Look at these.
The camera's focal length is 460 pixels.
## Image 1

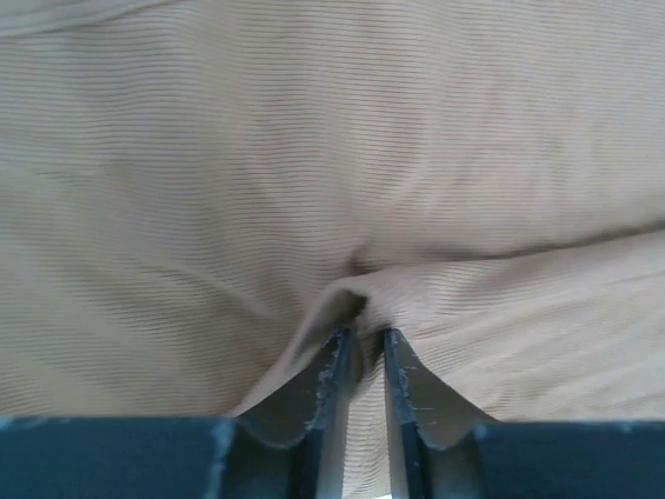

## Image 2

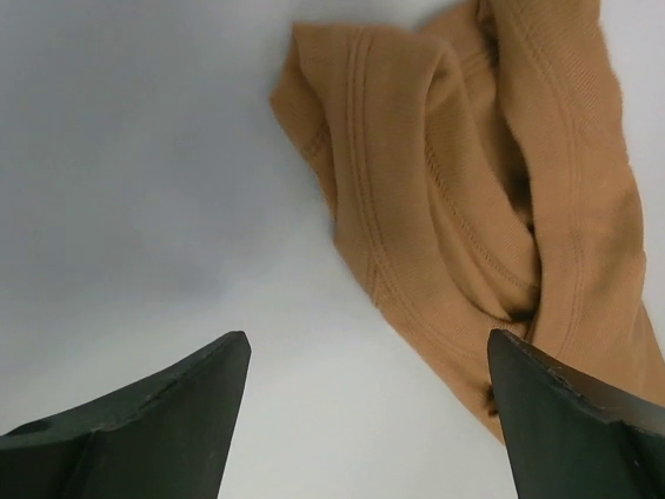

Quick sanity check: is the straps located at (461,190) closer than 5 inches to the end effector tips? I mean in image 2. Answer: Yes.
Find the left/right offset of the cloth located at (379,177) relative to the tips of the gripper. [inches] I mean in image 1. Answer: 0.2 right
